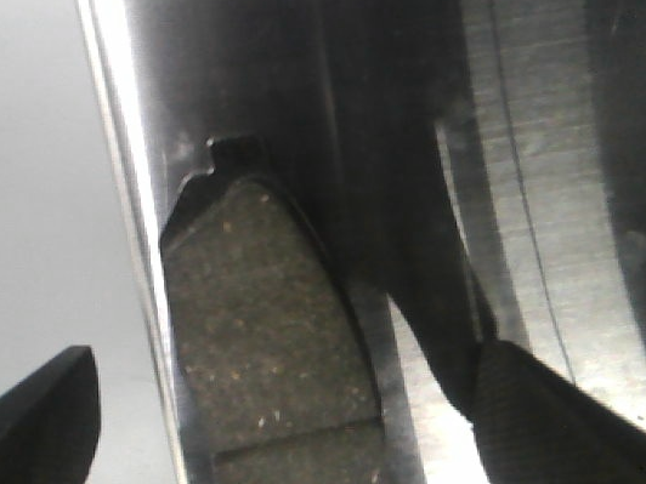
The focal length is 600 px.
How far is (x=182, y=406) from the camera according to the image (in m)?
0.125

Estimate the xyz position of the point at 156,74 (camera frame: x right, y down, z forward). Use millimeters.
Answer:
(-33, -33, 115)

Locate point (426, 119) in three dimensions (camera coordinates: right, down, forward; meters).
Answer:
(0.021, -0.025, 0.123)

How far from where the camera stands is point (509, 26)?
4.74 inches

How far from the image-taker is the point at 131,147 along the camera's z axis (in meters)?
0.119

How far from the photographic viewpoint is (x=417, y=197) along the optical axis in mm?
127

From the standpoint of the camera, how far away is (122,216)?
0.141m

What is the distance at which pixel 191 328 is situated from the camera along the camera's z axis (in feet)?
0.390

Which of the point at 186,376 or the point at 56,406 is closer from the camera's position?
the point at 56,406

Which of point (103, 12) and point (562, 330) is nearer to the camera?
point (103, 12)

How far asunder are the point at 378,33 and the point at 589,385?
0.092 m

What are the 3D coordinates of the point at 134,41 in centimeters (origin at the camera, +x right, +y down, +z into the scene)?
(-3.6, -3.9, 11.4)

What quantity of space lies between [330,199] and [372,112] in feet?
0.064

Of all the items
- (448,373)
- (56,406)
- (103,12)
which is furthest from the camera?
(448,373)

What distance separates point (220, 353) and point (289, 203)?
3.4 centimetres

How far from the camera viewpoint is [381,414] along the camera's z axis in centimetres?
13.1

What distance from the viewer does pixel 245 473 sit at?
126mm

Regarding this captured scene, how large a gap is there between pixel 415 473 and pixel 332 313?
1.84 inches

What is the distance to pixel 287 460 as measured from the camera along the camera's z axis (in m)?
0.126

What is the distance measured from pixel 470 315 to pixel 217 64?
7.6 centimetres

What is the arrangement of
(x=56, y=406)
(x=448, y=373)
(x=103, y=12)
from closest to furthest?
(x=56, y=406), (x=103, y=12), (x=448, y=373)

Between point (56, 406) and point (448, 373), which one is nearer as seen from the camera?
point (56, 406)

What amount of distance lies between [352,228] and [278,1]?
0.048 meters
